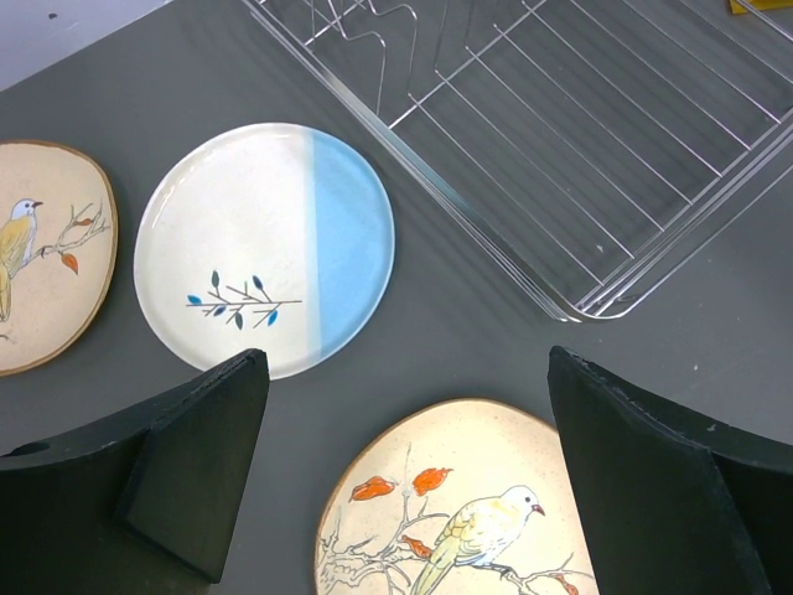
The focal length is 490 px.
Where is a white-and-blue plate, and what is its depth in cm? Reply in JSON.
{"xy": [265, 244], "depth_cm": 38.0}
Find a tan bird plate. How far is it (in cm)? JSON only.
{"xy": [58, 220], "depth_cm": 39.9}
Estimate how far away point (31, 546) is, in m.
0.060
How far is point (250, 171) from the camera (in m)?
0.395
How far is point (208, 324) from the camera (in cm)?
36.9
